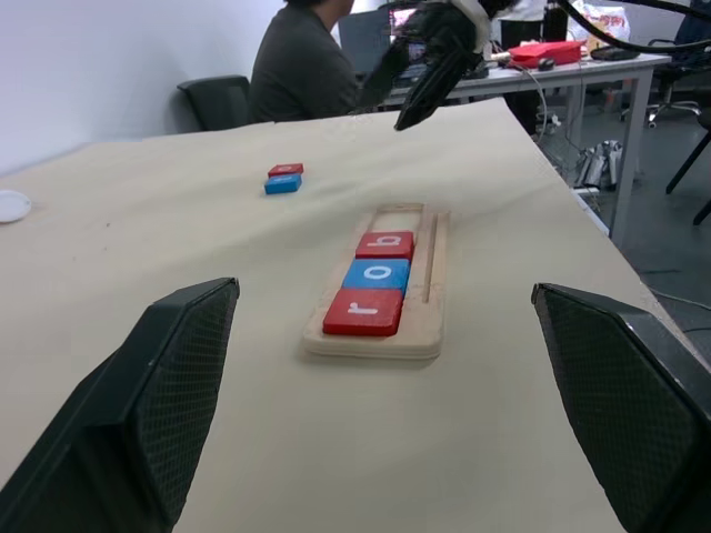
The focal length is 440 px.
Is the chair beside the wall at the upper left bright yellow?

No, it is dark, nearly black.

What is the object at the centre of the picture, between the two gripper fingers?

A wooden tray holding lettered blocks.

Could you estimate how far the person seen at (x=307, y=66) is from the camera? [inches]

35 inches

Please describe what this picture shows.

The picture shows a pale tabletop with a wooden tray of red and blue lettered blocks between two dark gripper fingers, two more blocks farther back, and a seated person and a cluttered desk in the background.

